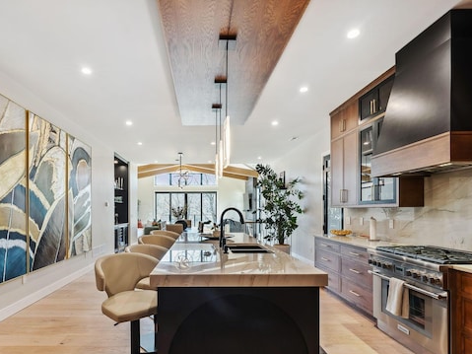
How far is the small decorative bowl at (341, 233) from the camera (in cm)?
439.1
